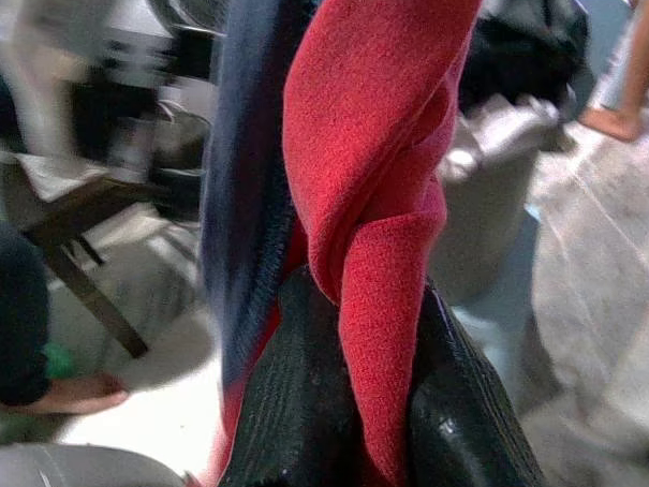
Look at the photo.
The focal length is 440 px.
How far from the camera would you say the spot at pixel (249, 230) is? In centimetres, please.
about 9.1 cm
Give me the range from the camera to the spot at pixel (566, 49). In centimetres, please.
about 42.9 cm
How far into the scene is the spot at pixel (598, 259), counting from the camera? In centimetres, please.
about 99.8 cm
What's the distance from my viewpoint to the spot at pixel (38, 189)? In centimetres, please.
about 83.8 cm
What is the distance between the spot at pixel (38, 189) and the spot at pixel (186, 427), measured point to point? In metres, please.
about 0.550 m
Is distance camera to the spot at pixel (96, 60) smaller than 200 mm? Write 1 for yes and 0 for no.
1
